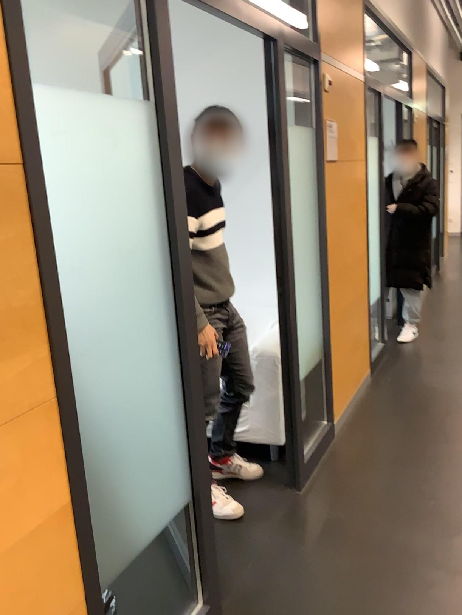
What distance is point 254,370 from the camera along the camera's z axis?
10.8ft

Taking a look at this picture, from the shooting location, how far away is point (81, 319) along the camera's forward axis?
1456mm

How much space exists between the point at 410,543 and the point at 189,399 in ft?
3.87

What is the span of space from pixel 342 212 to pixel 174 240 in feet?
7.08

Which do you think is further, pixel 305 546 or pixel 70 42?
pixel 70 42

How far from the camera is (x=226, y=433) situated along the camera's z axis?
10.0 feet

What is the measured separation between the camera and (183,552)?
2478 millimetres

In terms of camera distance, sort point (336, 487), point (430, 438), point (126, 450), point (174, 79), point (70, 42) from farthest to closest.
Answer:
point (70, 42) → point (174, 79) → point (430, 438) → point (336, 487) → point (126, 450)

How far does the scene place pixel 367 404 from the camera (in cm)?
393

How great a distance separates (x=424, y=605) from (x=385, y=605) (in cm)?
14

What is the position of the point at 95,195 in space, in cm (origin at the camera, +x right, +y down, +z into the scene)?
(-33, -28, 150)

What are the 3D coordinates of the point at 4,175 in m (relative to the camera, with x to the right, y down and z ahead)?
(-0.44, -0.26, 1.18)

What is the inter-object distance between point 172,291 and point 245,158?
87.3 inches

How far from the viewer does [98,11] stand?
406cm

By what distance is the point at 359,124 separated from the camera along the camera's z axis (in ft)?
13.3

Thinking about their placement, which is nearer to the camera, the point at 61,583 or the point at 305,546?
the point at 61,583

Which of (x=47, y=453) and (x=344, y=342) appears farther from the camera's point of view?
(x=344, y=342)

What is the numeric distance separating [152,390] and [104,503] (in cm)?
35

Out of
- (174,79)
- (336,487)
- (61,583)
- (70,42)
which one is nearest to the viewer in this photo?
(61,583)

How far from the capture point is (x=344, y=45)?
3.75 meters

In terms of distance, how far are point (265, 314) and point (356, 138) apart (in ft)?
4.34

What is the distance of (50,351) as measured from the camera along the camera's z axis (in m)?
1.32

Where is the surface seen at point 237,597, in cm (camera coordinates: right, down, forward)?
(2, 106, 221)
